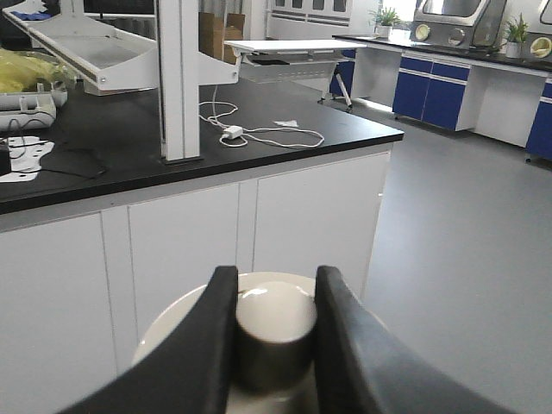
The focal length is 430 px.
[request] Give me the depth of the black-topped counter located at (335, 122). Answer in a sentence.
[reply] Relative to the camera, the black-topped counter located at (335, 122) sits at a depth of 1.5 metres.
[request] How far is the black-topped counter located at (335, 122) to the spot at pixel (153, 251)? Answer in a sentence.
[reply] The distance separating the black-topped counter located at (335, 122) and the spot at pixel (153, 251) is roughly 0.8 metres.
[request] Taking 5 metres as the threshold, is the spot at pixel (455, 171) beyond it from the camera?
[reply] no
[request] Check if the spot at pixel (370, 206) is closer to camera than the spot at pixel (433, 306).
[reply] yes
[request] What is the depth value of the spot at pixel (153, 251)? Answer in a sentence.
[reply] The spot at pixel (153, 251) appears at a camera distance of 1.0 metres.
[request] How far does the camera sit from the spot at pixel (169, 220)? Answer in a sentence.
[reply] The spot at pixel (169, 220) lies at roughly 1.0 metres from the camera.
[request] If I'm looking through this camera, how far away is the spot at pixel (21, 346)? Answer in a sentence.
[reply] Along the camera's viewing axis, the spot at pixel (21, 346) is 0.9 metres out.
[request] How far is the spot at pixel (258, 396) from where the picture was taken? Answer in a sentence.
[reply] Looking through the camera, the spot at pixel (258, 396) is about 0.1 metres away.
